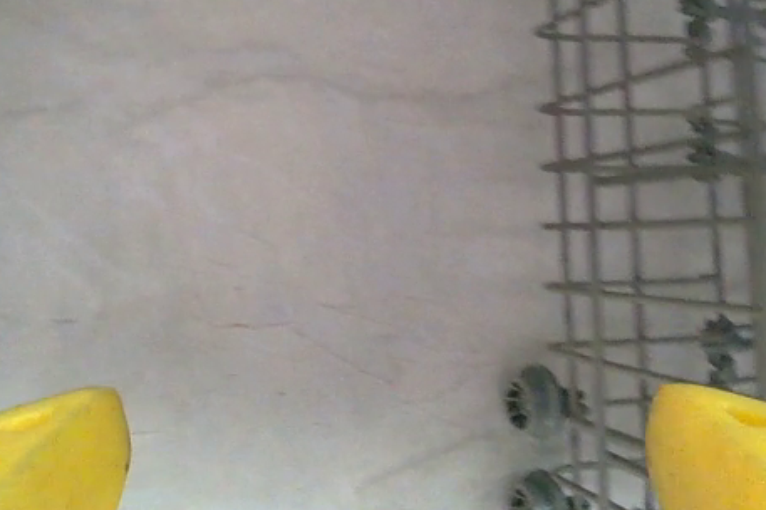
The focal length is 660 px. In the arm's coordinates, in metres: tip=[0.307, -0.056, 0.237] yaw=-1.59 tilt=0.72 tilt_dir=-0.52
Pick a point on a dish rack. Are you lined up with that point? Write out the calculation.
Dish rack: at (709, 274)
Where the gripper would land if lowered vertically: (192, 325)
Offset right in the picture: about 0.306 m
Offset up in the picture: about 0.022 m
Picture right, in the arm's axes = (cos(yaw), sin(yaw)) = (cos(-1.59), sin(-1.59)) = (-0.019, -1.000)
Picture up, in the arm's axes = (-sin(yaw), cos(yaw)) = (1.000, -0.019)
Move = offset right * picture right + offset up * picture up = 0.306 * (-0.019, -1.000) + 0.022 * (1.000, -0.019) = (0.016, -0.306) m
Goal = tip + move = (0.307, -0.056) + (0.016, -0.306) = (0.323, -0.362) m
Length of the move = sqrt(0.016^2 + (-0.306)^2) = 0.306 m
Lined up (within 0.02 m)? 0.306 >= 0.02, so no
